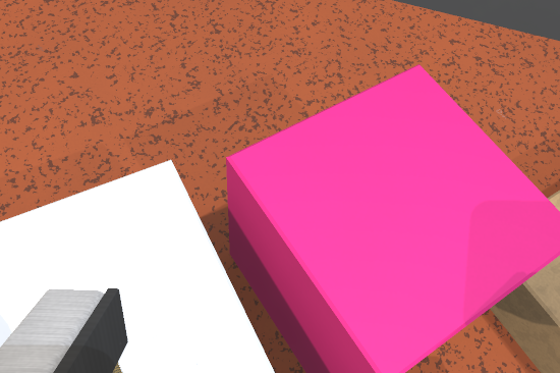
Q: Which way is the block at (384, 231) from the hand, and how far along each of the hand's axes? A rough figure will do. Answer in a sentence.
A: Seen from the gripper's frame, the fingertips reach the block at (384, 231) by moving 0 centimetres to the right, 1 centimetre up and 2 centimetres forward.
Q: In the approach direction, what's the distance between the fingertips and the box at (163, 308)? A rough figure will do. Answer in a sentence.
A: The fingertips would draw even with the box at (163, 308) after a forward move of 1 centimetre.
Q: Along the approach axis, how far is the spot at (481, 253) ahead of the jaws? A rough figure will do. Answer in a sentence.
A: Measured along the approach axis, the fingertips are short of the spot at (481, 253) by 2 centimetres.
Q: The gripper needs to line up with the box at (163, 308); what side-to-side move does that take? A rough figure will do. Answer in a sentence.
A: Taken left-right from the claw, the box at (163, 308) is located 4 centimetres to the left.
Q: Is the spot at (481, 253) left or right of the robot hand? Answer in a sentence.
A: To reach the spot at (481, 253), the hand has to go right.
